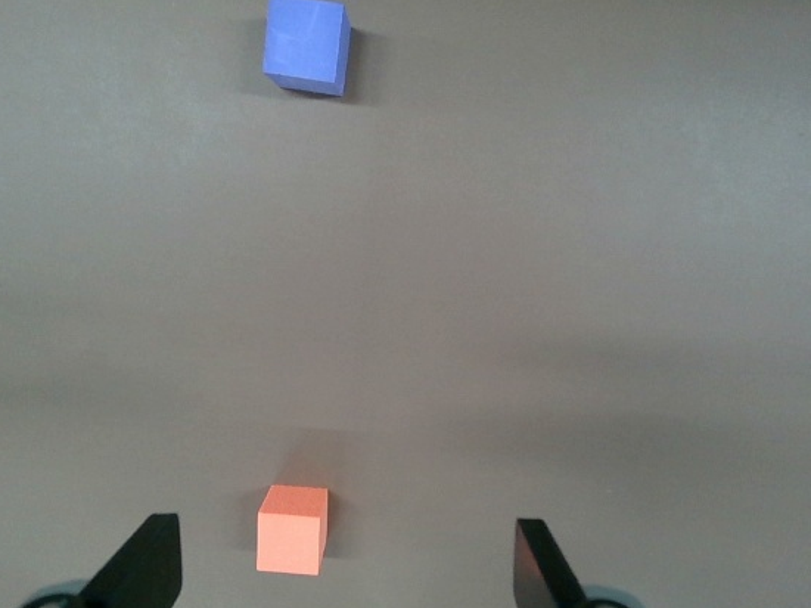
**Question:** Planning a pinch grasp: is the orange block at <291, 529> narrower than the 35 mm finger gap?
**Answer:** No.

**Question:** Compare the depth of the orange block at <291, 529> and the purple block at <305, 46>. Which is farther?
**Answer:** The orange block.

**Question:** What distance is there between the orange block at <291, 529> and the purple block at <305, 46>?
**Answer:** 16.9 in.

